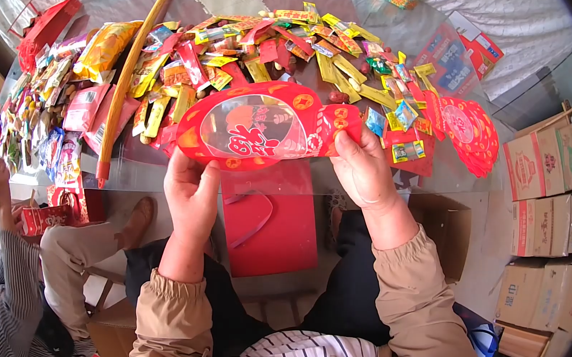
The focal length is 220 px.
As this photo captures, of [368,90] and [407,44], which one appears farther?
[407,44]

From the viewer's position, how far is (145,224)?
721mm

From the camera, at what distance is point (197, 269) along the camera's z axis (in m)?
0.269

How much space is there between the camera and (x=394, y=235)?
260 mm

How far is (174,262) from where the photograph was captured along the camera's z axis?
0.253 m

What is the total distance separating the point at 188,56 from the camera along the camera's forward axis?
13.45 inches

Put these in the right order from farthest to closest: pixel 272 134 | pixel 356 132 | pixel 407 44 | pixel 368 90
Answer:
1. pixel 407 44
2. pixel 368 90
3. pixel 272 134
4. pixel 356 132

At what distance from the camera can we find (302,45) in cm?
40.3

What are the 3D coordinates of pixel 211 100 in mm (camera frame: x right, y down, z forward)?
(-61, -65, 168)

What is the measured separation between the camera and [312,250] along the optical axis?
1.887 ft

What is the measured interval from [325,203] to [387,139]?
1.606 ft

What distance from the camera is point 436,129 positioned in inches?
17.36

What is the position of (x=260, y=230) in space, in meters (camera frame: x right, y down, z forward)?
(-0.064, 0.135, 0.562)

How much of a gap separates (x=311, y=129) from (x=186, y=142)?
128mm

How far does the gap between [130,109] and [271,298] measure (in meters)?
0.793

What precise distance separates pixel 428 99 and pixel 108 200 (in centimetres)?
119.6

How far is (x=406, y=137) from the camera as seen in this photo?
424mm

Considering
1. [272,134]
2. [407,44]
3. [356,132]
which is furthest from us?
[407,44]

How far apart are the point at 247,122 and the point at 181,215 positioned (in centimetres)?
13.5

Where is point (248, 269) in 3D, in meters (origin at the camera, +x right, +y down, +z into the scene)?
(-0.099, 0.243, 0.553)

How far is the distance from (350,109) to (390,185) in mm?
101

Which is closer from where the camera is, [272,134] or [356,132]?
[356,132]
